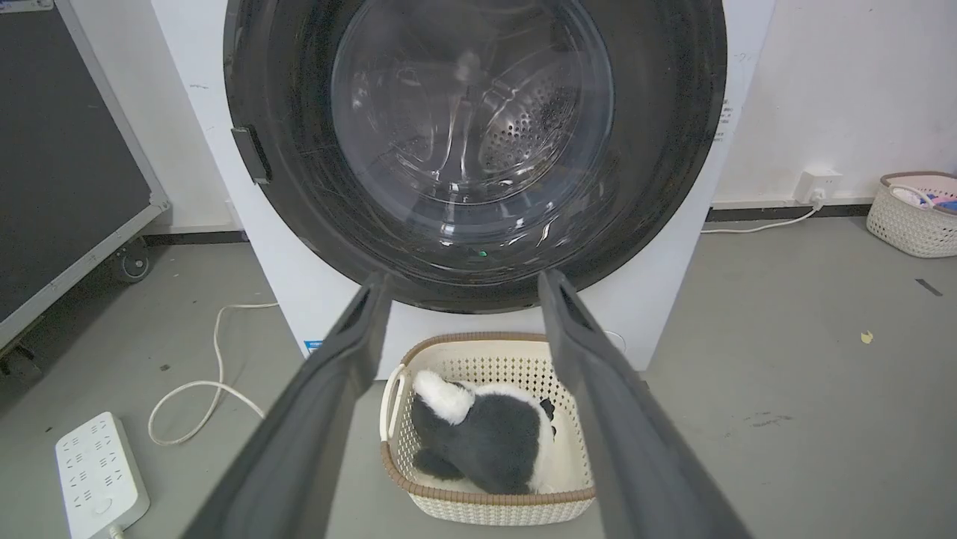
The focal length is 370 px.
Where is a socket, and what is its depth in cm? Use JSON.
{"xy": [819, 178], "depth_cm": 96.5}
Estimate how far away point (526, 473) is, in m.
0.466
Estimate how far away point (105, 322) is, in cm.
89.4
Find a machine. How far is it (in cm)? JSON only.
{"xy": [466, 144], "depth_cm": 44.6}
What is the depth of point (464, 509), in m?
0.429
